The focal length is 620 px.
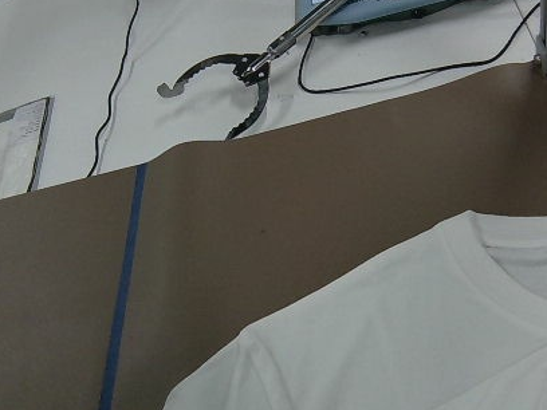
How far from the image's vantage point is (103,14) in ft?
3.446

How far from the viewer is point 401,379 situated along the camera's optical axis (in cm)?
38.2

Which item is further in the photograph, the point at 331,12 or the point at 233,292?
the point at 331,12

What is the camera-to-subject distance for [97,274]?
0.528 m

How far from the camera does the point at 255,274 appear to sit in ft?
1.555

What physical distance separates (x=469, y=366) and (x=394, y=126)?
22.5cm

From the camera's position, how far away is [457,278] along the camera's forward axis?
41.4cm

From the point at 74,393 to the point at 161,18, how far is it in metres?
0.678

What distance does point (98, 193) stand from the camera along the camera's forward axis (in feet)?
1.947

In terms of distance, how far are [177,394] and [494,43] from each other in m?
0.532

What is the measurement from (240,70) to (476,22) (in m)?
0.289

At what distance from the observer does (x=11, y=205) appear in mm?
625

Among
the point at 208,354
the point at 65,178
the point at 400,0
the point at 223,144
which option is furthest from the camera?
the point at 65,178

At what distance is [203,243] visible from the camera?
0.511 metres

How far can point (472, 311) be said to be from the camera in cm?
39.6

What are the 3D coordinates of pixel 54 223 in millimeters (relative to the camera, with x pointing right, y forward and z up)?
(-205, 587, -17)

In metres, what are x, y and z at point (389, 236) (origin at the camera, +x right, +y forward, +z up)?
(0.086, 0.456, -0.023)

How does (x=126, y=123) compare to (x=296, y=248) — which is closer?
(x=296, y=248)

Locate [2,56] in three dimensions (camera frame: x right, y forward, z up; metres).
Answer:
(-0.455, 1.067, 0.248)

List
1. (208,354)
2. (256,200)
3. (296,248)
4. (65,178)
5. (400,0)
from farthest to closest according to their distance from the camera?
(65,178) > (400,0) > (256,200) > (296,248) > (208,354)

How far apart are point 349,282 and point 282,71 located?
0.425m

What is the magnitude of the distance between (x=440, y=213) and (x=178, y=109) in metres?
0.462
